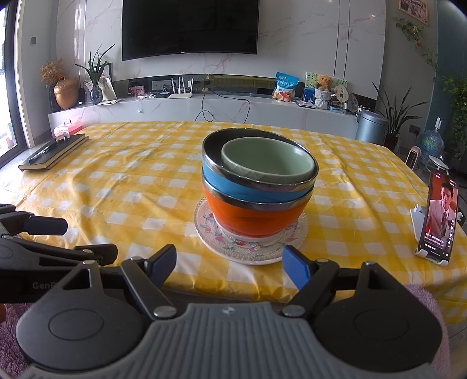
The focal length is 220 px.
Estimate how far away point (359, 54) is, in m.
1.403
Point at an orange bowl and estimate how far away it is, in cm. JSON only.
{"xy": [248, 223], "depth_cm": 21.7}
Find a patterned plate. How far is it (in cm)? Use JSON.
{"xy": [232, 249], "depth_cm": 25.0}
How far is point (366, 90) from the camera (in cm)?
158.6
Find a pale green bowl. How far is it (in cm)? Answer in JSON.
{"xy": [256, 158], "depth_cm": 25.9}
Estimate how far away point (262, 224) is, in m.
0.217
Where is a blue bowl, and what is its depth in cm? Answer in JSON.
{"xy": [237, 191], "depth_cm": 19.6}
